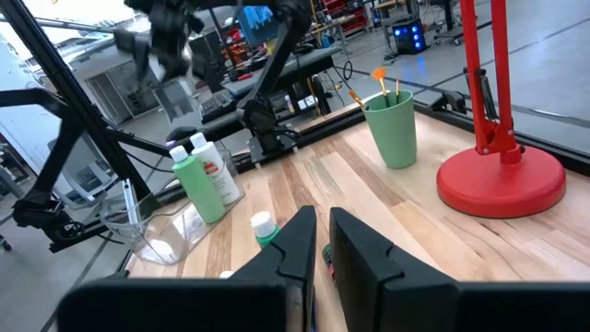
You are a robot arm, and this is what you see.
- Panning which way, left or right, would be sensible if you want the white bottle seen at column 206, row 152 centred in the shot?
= left
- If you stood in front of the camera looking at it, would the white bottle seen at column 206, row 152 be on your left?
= no
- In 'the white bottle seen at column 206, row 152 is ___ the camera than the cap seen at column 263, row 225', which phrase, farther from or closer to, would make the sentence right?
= farther from
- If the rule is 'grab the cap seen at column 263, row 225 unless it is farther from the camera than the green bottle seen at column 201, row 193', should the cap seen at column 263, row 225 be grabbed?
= yes
